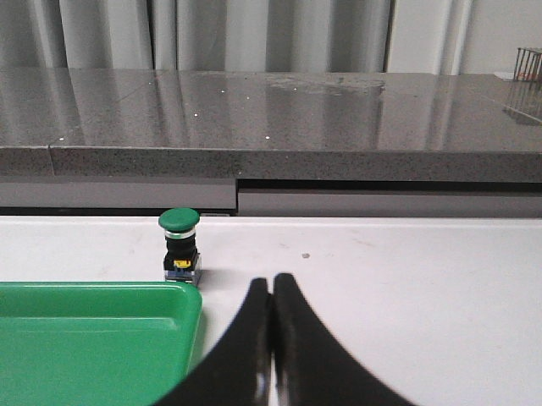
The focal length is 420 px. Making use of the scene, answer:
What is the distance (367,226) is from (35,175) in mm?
428

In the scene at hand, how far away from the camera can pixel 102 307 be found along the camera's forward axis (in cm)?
38.2

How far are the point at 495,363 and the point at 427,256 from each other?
15.3cm

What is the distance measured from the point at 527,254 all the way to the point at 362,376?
509 mm

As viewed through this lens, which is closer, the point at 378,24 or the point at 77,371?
the point at 77,371

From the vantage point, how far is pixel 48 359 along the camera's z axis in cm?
34.0

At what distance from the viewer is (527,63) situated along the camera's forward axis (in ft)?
3.233

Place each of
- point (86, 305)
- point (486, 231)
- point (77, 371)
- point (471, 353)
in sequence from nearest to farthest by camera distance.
point (77, 371) → point (471, 353) → point (86, 305) → point (486, 231)

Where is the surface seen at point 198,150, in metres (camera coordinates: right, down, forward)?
(-0.086, -0.053, 0.516)

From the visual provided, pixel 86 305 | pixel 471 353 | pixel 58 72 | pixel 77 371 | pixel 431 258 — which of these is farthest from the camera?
pixel 58 72

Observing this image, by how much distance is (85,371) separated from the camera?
329 mm

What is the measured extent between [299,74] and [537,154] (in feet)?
2.119

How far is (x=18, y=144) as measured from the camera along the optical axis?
52.3 centimetres

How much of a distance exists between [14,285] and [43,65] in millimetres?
899

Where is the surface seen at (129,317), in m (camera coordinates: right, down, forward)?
(-0.126, 0.114, 0.383)

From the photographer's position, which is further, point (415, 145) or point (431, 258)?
point (415, 145)

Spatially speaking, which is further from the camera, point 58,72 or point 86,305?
point 58,72

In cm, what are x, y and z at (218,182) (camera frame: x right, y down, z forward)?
(-6.6, -1.4, 54.6)

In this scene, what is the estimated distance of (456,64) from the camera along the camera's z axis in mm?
1062

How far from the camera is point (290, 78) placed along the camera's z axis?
0.987 metres

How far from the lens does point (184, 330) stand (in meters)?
0.341

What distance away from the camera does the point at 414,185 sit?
554 millimetres

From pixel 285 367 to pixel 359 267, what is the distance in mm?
402
